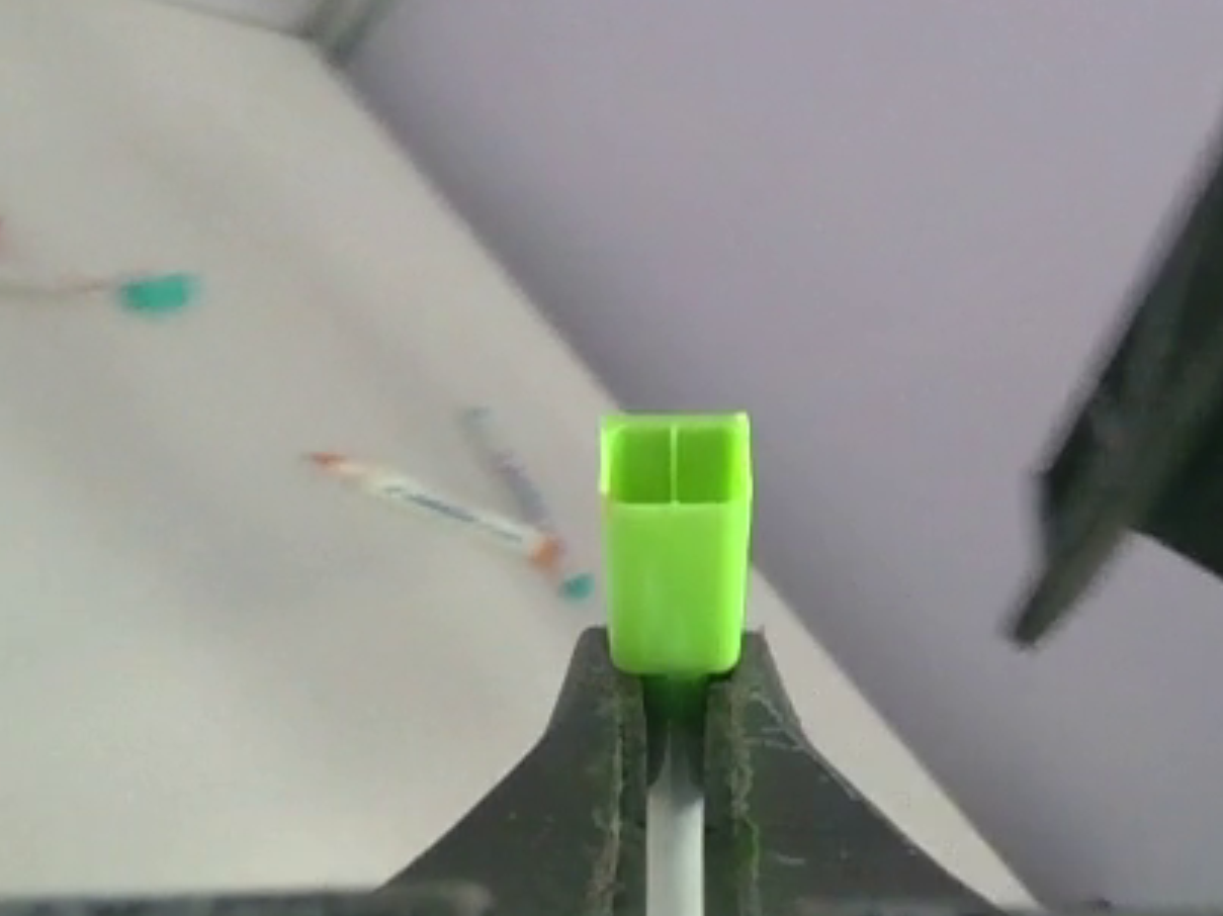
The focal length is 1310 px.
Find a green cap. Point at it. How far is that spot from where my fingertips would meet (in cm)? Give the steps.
Where the fingertips would meet: pixel (684, 660), depth ≈ 14.9 cm
Green cap: pixel (678, 456), depth ≈ 12.0 cm
Ahead = object depth − fingertip depth = 12.0 − 14.9 = -2.9 cm
Right of the fingertips ≈ 0.0 cm
Down from the fingertips ≈ -2.2 cm
Distance = √(ahead² + right² + down²) = √((-2.9)² + 0.0² + (-2.2)²) = 3.6 cm
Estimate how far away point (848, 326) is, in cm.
75.0
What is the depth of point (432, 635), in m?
0.490
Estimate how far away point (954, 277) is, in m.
0.722
